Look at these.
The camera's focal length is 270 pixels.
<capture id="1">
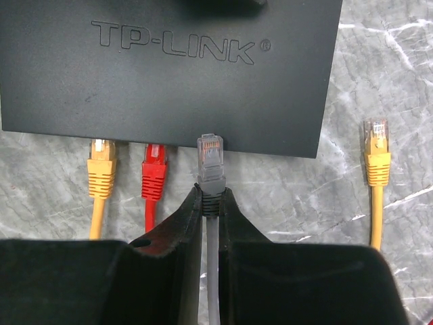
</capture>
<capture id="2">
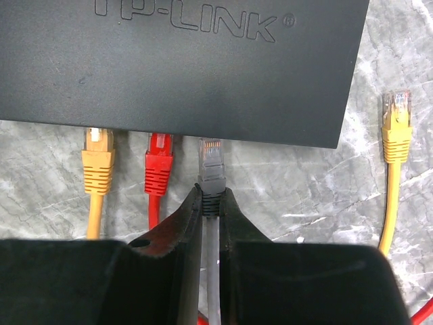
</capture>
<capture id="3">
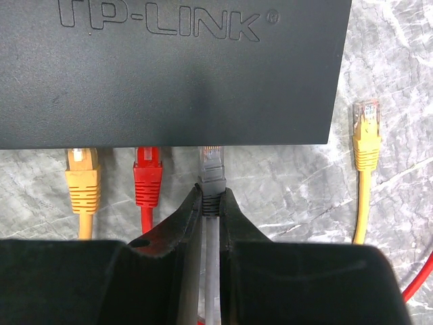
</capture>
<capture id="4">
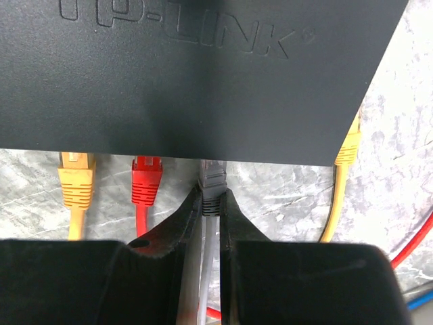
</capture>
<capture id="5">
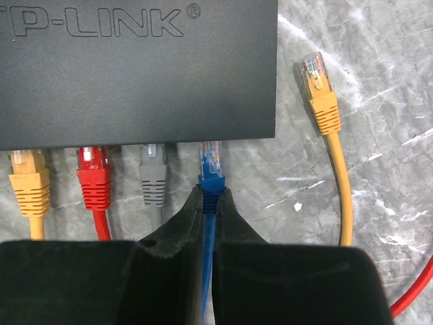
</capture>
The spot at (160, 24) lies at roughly 106 millimetres from the camera.
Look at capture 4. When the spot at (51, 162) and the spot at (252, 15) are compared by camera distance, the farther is the spot at (51, 162).
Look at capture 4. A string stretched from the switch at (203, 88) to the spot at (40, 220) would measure 113 millimetres.
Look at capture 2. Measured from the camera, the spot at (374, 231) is 182 millimetres away.
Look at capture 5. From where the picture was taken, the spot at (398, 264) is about 186 millimetres away.
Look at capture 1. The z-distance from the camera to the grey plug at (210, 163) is 131 millimetres.
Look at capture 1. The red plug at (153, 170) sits 149 millimetres from the camera.
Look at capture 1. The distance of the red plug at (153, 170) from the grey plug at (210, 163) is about 37 millimetres.
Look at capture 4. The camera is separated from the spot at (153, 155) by 104 millimetres.
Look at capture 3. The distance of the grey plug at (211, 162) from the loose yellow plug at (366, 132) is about 95 millimetres.
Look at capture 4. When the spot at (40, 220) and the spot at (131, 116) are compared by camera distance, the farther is the spot at (40, 220).
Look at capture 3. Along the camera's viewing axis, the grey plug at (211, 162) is 131 millimetres out.
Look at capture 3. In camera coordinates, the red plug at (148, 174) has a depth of 127 millimetres.
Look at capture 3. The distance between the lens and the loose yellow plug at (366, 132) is 155 millimetres.
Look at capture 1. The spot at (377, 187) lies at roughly 171 millimetres from the camera.
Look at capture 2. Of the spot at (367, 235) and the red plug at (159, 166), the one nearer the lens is the red plug at (159, 166).
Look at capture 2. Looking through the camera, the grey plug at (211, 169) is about 132 millimetres away.
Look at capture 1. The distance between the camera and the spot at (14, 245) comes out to 34 millimetres.
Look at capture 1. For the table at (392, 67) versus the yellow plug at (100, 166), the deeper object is the table.
